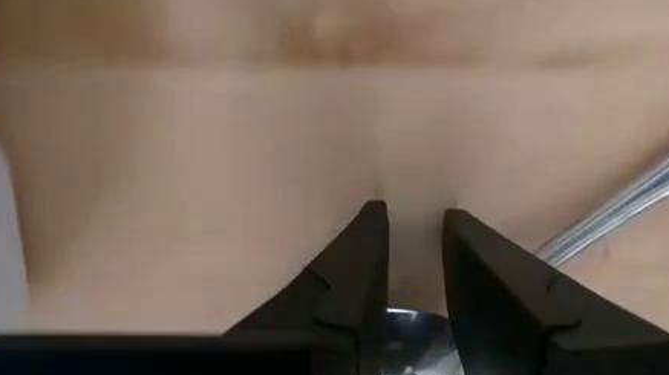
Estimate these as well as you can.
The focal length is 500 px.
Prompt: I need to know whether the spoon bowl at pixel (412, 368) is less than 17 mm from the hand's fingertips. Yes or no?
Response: No

